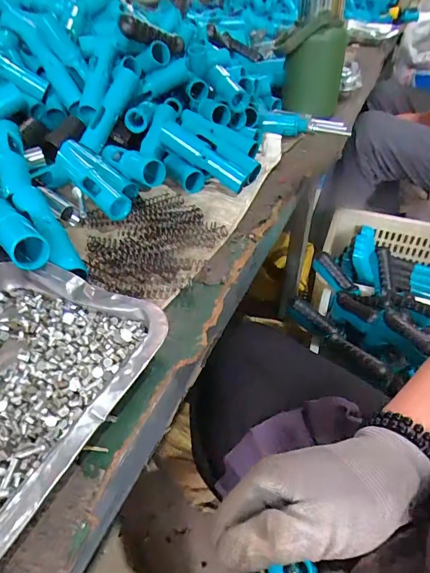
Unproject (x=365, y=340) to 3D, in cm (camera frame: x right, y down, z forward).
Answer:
(23.5, 8.5, 61.5)

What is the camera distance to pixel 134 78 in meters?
0.529

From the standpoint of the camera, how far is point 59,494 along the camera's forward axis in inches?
8.89

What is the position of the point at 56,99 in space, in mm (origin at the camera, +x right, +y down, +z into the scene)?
(-222, -262, 550)

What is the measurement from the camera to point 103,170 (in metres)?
0.470

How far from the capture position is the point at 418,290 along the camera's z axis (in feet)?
3.302

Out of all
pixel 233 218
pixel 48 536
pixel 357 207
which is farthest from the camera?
pixel 357 207

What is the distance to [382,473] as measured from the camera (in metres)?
0.230

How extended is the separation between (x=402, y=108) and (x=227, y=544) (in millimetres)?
1367

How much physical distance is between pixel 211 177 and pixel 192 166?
29 mm

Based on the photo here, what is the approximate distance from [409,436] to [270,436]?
16.5cm

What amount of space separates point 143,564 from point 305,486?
0.615m

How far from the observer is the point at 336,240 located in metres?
1.157

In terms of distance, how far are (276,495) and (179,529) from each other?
605mm

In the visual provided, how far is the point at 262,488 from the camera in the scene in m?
0.234

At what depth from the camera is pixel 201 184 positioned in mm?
495

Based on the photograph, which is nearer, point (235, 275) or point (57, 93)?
point (235, 275)

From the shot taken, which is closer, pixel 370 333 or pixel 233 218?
pixel 233 218

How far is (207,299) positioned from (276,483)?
0.536 feet

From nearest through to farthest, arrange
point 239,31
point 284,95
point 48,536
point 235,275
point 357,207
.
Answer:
point 48,536, point 235,275, point 284,95, point 239,31, point 357,207

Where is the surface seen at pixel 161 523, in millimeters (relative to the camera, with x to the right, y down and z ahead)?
(-101, 445, 739)

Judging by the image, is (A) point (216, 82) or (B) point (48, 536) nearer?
(B) point (48, 536)

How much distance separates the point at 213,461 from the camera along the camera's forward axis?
1.561ft
